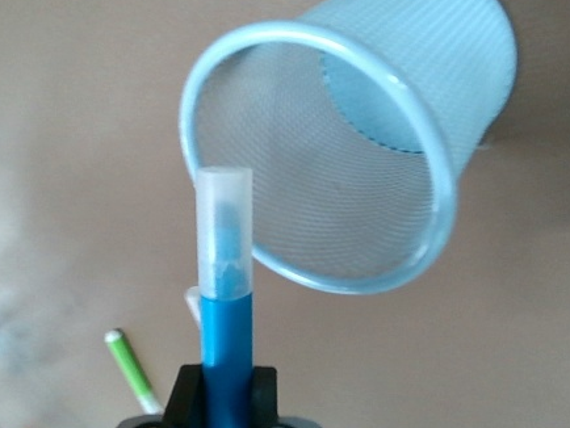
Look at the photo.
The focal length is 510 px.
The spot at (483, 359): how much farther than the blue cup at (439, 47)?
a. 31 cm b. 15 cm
b.
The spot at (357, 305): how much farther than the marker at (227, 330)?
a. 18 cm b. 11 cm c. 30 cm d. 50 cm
a.
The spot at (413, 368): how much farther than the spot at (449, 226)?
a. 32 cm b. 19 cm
b.
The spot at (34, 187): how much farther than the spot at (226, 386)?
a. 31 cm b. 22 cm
a.
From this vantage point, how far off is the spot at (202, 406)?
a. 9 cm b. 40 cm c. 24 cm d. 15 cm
d.
